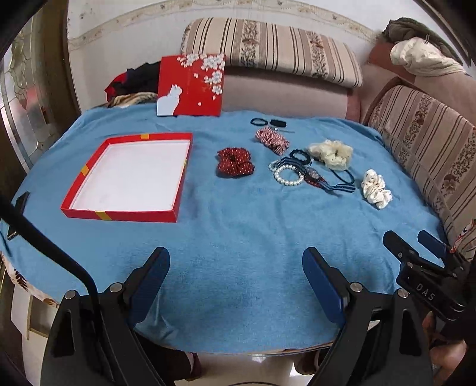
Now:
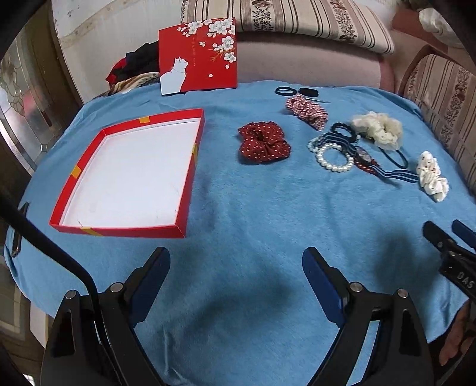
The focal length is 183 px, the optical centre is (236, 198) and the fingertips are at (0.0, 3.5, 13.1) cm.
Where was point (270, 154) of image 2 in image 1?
[239, 170]
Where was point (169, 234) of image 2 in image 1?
[165, 218]
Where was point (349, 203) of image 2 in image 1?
[295, 207]
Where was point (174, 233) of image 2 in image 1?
[169, 217]
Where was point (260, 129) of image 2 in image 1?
[233, 153]
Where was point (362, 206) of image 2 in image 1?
[306, 209]
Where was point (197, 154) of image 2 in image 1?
[187, 167]
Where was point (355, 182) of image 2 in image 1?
[303, 193]
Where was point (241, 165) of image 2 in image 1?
[218, 178]
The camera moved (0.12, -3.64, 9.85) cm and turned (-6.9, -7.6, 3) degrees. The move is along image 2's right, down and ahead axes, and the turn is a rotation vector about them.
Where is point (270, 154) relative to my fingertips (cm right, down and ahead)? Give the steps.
Match in image 1: (239, 170)
Lens distortion: small
With the camera's turn undone = (239, 170) rotated by (6.9, 7.6, -3) degrees = (262, 146)
Disparity in x = 262 - 270 = -8 px, too small to triangulate
Estimated depth: about 24.2 cm
Right of the camera: about 4.7 cm
Down from the camera: about -6.1 cm
From the fingertips = (right, down, depth) - fingertips = (4.7, -6.1, 24.2) - (0.0, 3.5, 13.1) = (4.7, -9.6, 11.1) cm
If I closed now, would that point be between the fingertips? no
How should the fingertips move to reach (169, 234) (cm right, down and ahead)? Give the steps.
Match in image 1: (165, 218)
Lens distortion: small
With the camera's turn undone = (165, 218) rotated by (6.9, 7.6, -3) degrees = (193, 198)
Disparity in y = 198 - 234 = -36 px
Pixels from centre = 198 - 198 = 0 px
Depth = (focal length * move down - pixels from centre * move ahead) / disparity = (183 * (-3.64) - 0 * 9.85) / (-36) = (-666.12 - 0) / (-36) = -666.12 / (-36) = 18.5 cm
Right of the camera: about -7.3 cm
Down from the camera: about 3.8 cm
From the fingertips = (right, down, depth) - fingertips = (-7.3, 3.8, 18.5) - (0.0, 3.5, 13.1) = (-7.3, 0.3, 5.4) cm
If I closed now, would that point be between the fingertips? no
